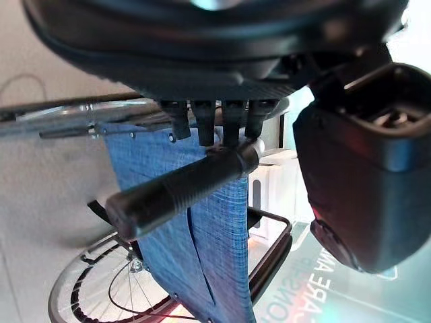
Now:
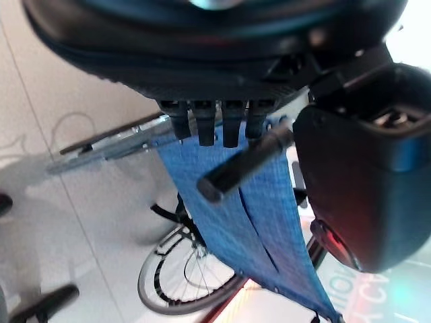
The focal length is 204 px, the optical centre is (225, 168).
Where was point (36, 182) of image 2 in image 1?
out of view
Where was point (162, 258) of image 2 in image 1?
[89, 265]
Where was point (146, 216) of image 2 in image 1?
[80, 213]
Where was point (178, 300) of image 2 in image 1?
[96, 319]
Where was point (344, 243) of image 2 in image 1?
on the gripper
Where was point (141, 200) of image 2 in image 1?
[78, 193]
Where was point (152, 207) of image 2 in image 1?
[90, 204]
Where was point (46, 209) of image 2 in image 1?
out of view
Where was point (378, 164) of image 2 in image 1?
on the gripper
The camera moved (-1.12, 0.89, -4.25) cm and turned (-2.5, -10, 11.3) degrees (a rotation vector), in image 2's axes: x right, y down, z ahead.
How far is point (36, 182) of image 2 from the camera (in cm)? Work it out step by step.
Same point in image 1: out of view, so can't triangulate
Depth by eye ≈ 56.7 cm
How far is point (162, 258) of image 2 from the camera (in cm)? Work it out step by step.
Same point in image 1: (89, 265)
Lens distortion: small
With the camera's turn undone = (89, 265) rotated by (2.5, 10, -11.3) degrees = (155, 266)
Parallax in y = 266 − 258 = 8 px, too small to triangulate
Depth by eye ≈ 83.7 cm
